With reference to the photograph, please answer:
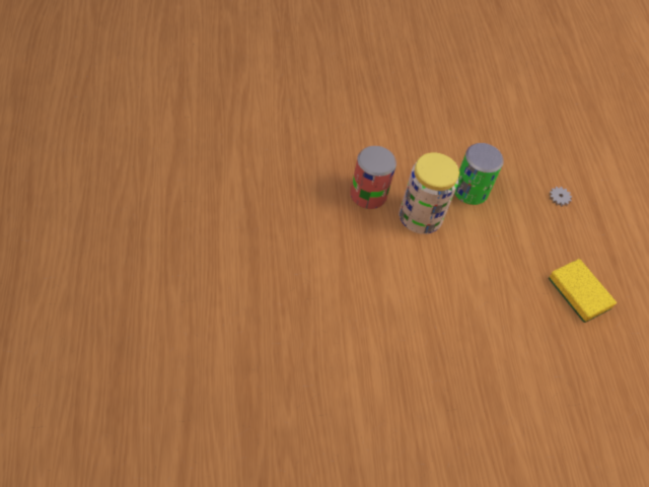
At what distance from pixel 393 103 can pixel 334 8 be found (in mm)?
329

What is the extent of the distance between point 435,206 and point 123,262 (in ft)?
1.88

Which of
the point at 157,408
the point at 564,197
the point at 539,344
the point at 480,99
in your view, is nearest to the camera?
the point at 157,408

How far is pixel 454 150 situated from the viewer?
1614mm

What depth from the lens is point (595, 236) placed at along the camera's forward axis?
1523 mm

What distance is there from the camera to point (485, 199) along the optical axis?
5.017 feet

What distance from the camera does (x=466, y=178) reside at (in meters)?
1.48

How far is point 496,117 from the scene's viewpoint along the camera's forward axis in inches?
66.29

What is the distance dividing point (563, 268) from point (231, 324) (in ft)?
2.06

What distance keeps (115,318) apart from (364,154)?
537mm

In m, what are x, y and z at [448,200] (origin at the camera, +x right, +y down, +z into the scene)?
(0.228, -0.079, 1.406)

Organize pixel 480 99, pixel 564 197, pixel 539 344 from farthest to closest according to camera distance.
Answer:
pixel 480 99
pixel 564 197
pixel 539 344

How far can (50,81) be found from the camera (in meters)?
1.60

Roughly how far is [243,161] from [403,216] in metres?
0.34

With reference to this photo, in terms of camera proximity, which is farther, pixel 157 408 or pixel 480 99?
pixel 480 99

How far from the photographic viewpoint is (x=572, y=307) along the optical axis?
4.652 feet

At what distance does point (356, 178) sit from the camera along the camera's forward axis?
1.45 metres

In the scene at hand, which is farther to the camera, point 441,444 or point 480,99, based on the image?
point 480,99

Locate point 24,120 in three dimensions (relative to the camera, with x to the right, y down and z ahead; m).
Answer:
(-0.600, -0.247, 1.536)

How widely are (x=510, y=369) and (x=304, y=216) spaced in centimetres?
47.4

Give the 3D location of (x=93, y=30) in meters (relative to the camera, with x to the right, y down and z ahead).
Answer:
(-0.512, -0.472, 1.703)

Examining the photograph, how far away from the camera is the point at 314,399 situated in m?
1.26

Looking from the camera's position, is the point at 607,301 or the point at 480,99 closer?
the point at 607,301
